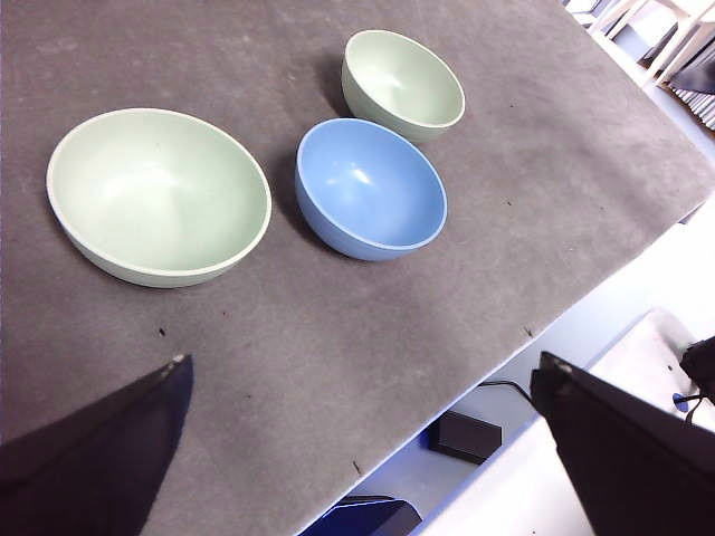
How far forward of the tool tip is the blue bowl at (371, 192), along the tool axis? Measure in inches. A rough figure will do.
~14 inches
